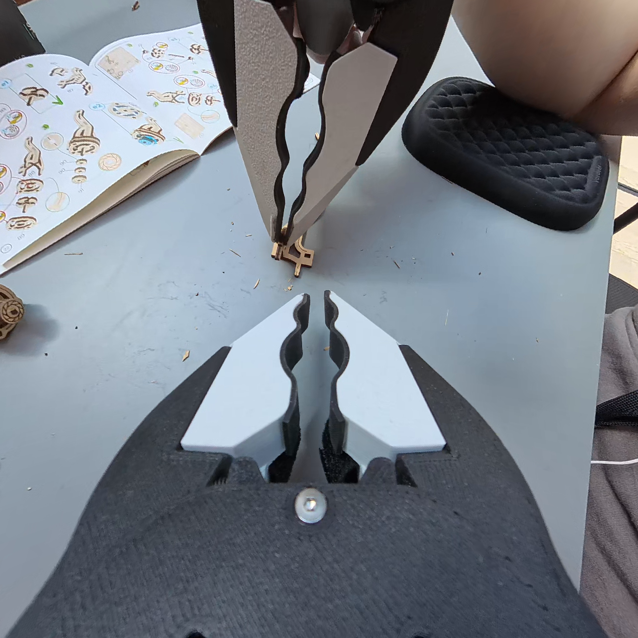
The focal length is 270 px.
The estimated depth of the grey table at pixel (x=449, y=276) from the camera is 199 millimeters.
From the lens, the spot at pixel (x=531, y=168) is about 223 millimeters away.
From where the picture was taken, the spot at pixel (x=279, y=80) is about 110 millimeters away.
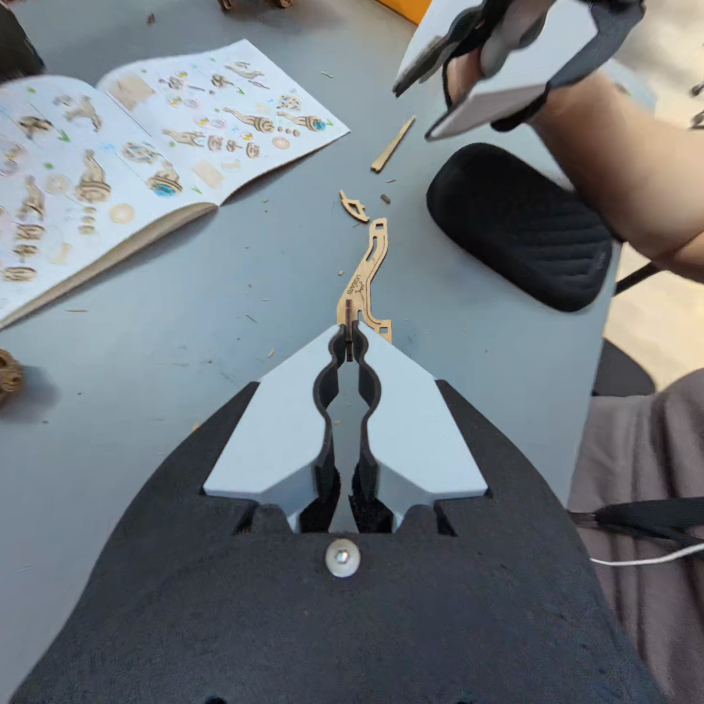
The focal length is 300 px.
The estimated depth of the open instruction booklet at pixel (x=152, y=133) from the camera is 228 millimeters.
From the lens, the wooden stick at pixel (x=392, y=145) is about 281 millimeters away.
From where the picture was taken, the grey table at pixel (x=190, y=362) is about 183 millimeters away.
